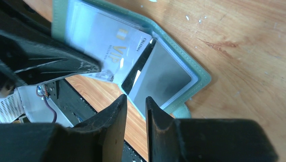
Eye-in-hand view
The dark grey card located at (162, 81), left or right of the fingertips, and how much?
Right: 2.8 cm

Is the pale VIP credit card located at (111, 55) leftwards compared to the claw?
Yes

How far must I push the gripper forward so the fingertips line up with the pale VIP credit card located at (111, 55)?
3.7 cm

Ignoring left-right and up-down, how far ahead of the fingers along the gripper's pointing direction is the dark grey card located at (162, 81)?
1.4 cm

